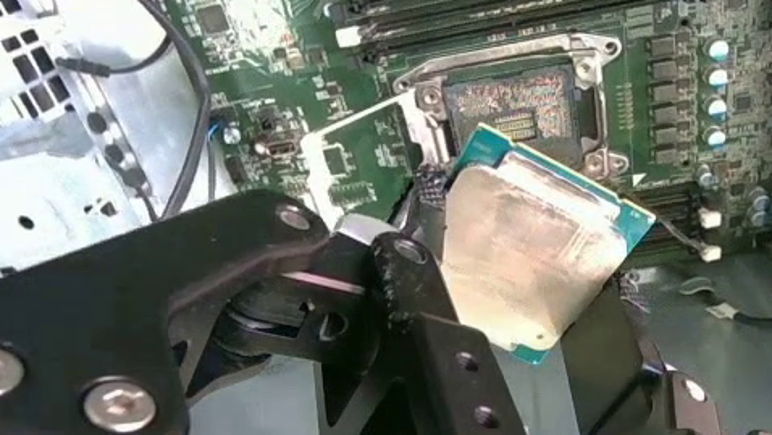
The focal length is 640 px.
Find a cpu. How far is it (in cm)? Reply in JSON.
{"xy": [535, 257], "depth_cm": 14.5}
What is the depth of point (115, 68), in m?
0.300
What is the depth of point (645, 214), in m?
0.141
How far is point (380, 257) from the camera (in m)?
0.110
